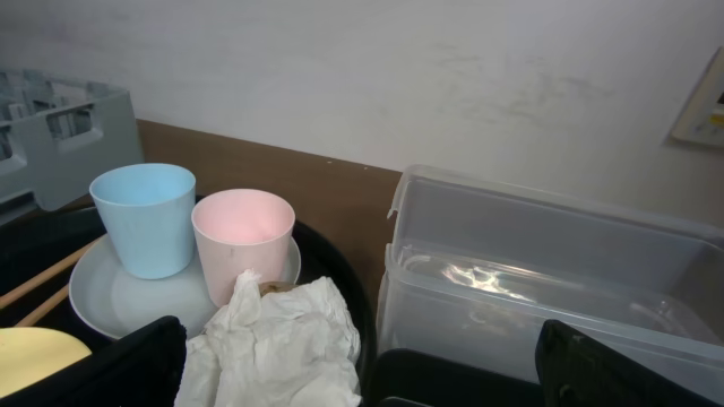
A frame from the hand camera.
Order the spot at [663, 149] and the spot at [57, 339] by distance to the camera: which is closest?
spot at [57, 339]
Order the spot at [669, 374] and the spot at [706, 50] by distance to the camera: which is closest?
spot at [669, 374]
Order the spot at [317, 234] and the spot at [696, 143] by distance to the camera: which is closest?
spot at [317, 234]
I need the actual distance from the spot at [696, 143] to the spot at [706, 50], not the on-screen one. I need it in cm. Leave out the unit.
13
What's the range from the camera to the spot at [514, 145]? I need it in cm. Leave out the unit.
58
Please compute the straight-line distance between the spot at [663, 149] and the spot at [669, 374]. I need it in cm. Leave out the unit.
45
